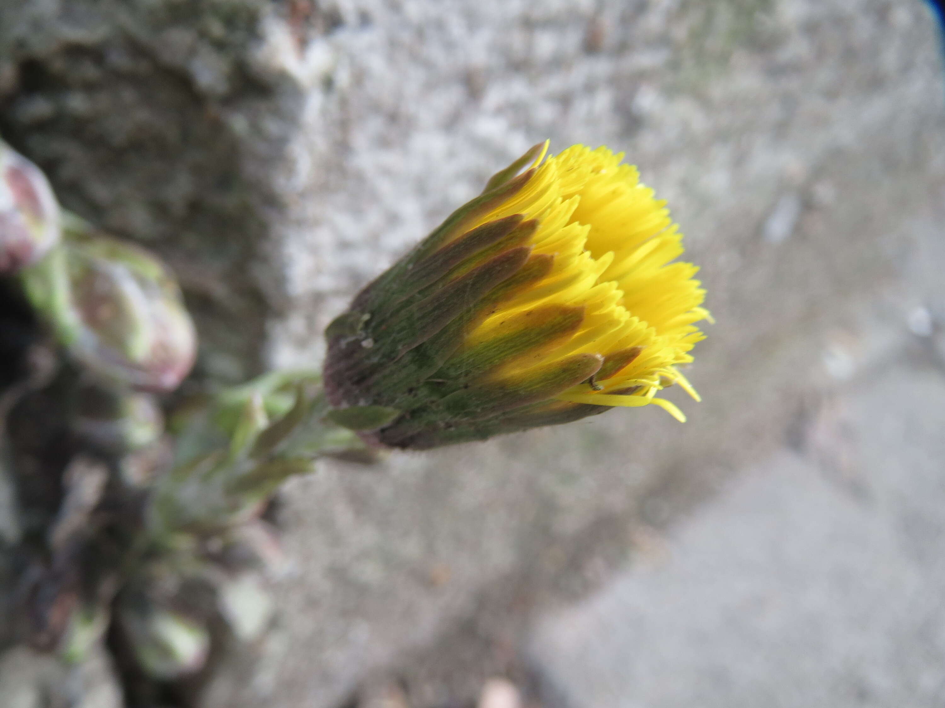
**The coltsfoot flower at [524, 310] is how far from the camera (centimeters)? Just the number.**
3.8

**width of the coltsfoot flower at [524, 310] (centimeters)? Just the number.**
1.0

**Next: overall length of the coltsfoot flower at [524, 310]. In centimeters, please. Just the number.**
1.7

